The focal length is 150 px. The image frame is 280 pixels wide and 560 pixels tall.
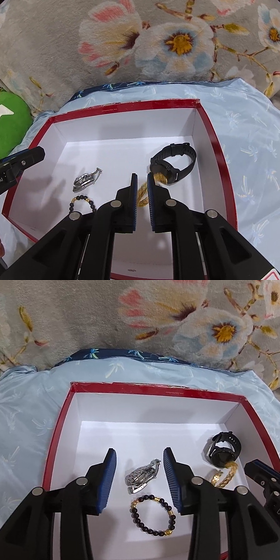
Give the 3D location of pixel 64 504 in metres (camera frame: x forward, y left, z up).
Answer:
(0.059, 0.035, -0.040)

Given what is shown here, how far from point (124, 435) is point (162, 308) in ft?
0.871

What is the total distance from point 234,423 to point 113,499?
27.8 centimetres

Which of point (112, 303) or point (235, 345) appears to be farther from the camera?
point (235, 345)

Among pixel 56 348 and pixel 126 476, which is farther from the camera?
pixel 56 348

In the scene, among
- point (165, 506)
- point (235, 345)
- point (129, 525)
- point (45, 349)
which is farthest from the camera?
point (235, 345)

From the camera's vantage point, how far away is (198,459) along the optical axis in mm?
261

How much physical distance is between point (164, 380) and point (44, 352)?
0.308 m

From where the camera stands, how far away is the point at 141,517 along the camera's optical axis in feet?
0.612

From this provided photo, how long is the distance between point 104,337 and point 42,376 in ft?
0.578

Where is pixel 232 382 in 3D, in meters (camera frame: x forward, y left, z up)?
(0.378, -0.266, 0.105)

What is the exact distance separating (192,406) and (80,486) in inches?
9.46

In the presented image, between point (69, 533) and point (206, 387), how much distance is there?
37.2 centimetres

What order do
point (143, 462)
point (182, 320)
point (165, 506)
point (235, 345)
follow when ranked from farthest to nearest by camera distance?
point (235, 345), point (182, 320), point (143, 462), point (165, 506)

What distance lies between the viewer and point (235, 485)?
23.1cm

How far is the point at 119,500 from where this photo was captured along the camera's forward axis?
0.655 feet

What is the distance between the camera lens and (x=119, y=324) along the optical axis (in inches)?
11.29

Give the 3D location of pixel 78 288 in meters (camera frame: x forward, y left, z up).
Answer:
(0.195, 0.116, 0.245)

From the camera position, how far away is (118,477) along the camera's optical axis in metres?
0.222

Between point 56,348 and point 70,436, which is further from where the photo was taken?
point 56,348

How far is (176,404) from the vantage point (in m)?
0.262

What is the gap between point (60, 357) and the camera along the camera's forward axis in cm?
33.7

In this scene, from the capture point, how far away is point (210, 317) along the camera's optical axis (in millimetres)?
267
